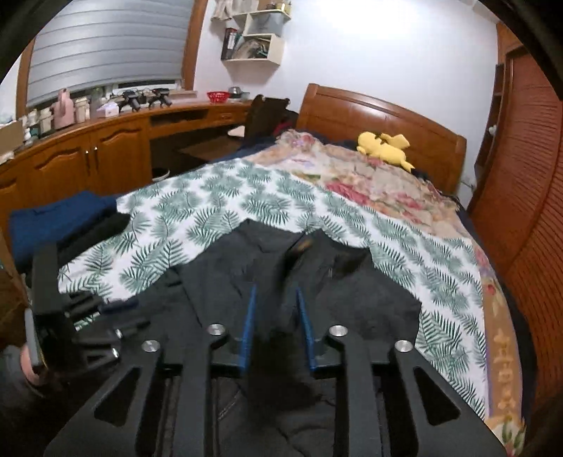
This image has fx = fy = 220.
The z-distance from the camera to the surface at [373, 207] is 85 centimetres.
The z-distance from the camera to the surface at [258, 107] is 114 centimetres.
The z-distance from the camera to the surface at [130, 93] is 93 centimetres.
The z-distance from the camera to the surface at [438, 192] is 124 centimetres.
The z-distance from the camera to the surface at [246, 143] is 128 centimetres.
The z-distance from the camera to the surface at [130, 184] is 104 centimetres.
